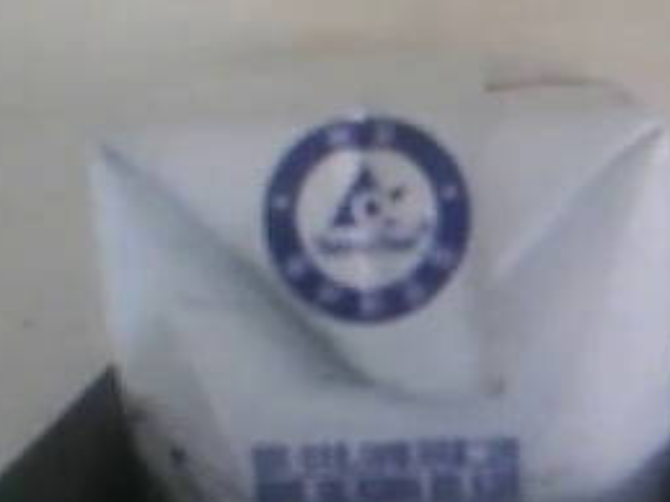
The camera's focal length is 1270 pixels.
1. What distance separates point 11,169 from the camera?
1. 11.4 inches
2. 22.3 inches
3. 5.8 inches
3
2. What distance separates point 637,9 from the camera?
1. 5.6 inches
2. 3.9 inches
1
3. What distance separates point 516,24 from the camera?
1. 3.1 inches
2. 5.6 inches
2
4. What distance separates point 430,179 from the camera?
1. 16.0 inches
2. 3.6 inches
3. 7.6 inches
2
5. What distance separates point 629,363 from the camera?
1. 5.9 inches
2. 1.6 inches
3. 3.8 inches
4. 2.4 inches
3
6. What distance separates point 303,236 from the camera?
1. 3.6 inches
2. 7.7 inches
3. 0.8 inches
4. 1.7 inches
1
